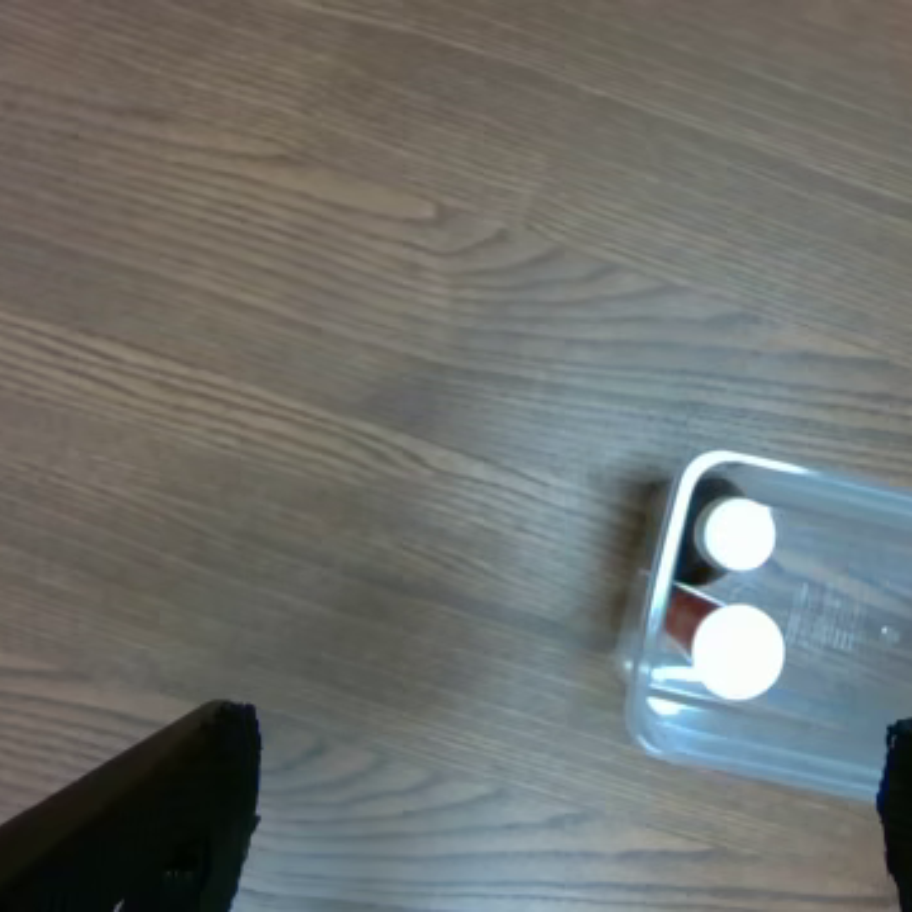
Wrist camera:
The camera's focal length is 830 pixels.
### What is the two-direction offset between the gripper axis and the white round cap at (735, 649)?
Shift 0.061 metres right and 0.122 metres down.

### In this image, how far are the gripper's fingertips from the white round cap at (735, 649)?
Estimated at 0.217 metres.

